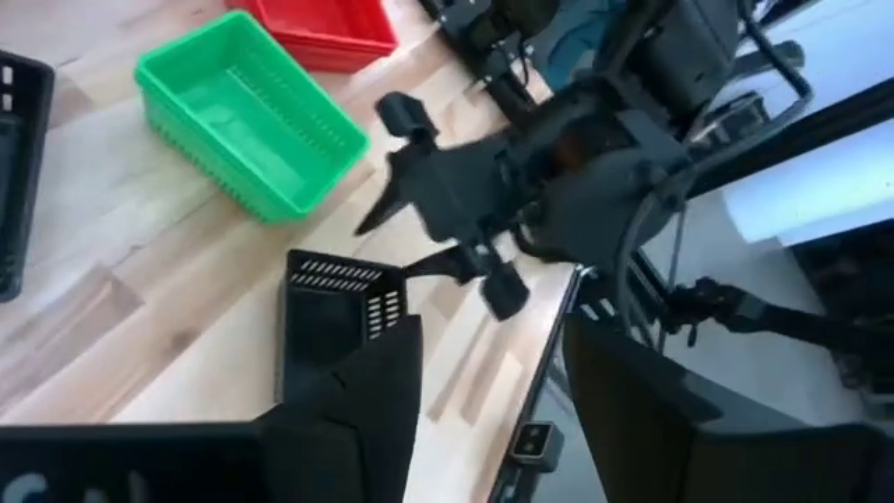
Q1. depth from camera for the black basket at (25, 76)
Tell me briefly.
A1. Roughly 28.4 cm from the viewpoint.

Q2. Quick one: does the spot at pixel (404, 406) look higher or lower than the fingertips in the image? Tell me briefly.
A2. The spot at pixel (404, 406) is lower in the image.

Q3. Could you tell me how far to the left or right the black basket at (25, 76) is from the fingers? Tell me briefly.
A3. Looks like 28.1 cm left.

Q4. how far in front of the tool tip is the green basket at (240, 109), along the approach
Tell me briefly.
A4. 34.0 cm along the approach axis.

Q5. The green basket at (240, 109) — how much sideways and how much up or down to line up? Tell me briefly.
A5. Translate 20.6 cm left and 4.1 cm up.

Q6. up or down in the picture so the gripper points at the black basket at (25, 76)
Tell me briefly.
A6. Up, toward the black basket at (25, 76).

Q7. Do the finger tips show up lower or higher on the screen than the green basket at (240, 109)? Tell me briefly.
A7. In the photo, the finger tips appear lower than the green basket at (240, 109).

